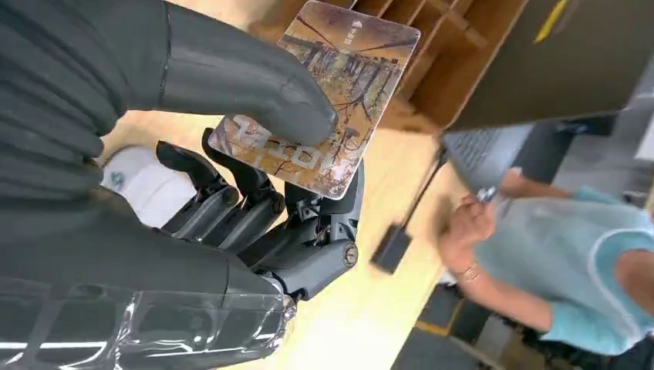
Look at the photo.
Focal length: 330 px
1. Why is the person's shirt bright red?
The person's shirt isn't red; it's light blue.
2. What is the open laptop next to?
The laptop is next to a wooden organizer with compartments.
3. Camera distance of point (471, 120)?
The camera sees point (471, 120) at a depth of 42.5 cm.
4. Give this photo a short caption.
Black robot hand gripping a card
